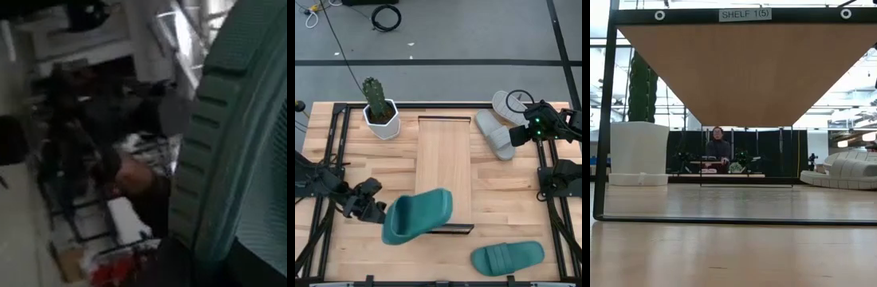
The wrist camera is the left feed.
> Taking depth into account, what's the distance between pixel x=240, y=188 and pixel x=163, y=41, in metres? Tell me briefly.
5.36 m
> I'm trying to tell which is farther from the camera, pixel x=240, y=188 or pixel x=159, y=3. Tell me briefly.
Pixel x=159, y=3, it's more distant.
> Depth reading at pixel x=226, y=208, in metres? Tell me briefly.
It's roughly 0.09 m from the lens.
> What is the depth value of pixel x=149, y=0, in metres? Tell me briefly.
Pixel x=149, y=0 sits about 5.23 m away.
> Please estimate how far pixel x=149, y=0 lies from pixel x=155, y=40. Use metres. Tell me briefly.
About 0.45 m.
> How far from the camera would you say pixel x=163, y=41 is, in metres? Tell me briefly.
I'd say 5.30 m.
